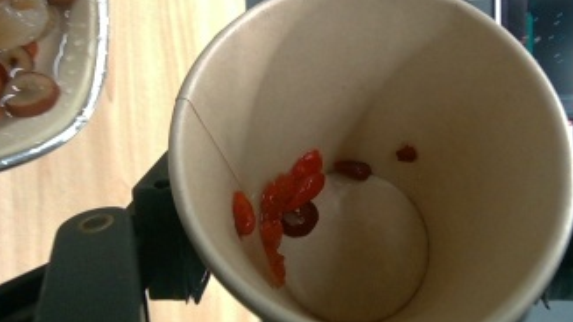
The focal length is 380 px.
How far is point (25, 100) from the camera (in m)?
0.139
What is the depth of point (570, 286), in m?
0.076
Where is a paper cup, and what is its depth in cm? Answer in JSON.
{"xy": [361, 67], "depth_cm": 10.7}
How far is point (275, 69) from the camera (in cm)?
9.4
